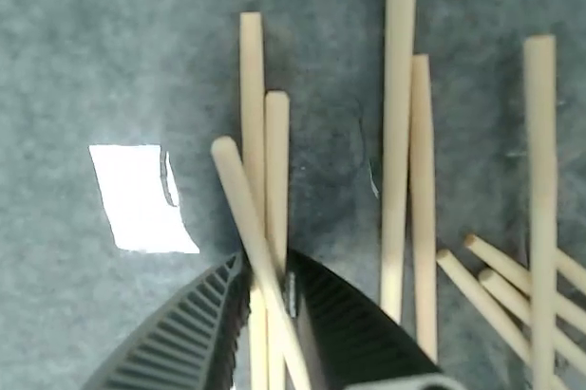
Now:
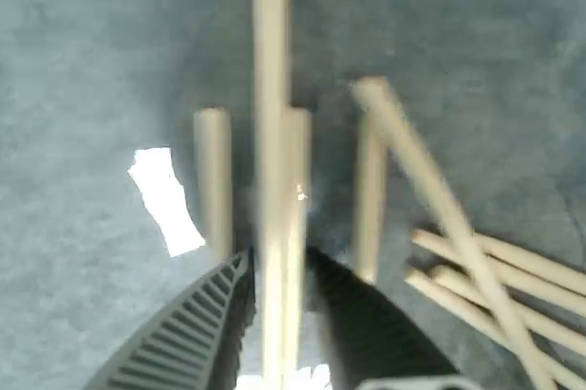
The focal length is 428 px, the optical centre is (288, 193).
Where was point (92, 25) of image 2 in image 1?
out of view
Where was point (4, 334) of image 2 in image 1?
[52, 238]
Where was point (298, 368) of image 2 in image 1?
hidden
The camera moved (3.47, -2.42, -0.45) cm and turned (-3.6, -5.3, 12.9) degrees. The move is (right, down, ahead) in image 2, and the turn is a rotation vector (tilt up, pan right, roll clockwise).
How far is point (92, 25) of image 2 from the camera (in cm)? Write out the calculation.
In image 1: out of view, so can't triangulate
Estimated depth ≈ 8.7 cm
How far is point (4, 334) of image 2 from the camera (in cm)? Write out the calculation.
In image 1: (52, 238)
Lens distortion: small
Corrected for the turn = (52, 238) rotated by (3.6, 5.3, -12.9) degrees = (115, 254)
Disparity in x = 115 - 4 = 111 px
Pixels from centre = 115 - 288 = -173 px
Depth = (focal length * move right - pixels from centre * move ahead) / disparity = (428 * 3.47 - (-173) * (-0.45)) / 111 = (1485.16 - 77.85) / 111 = 1407.31 / 111 = 12.7 cm
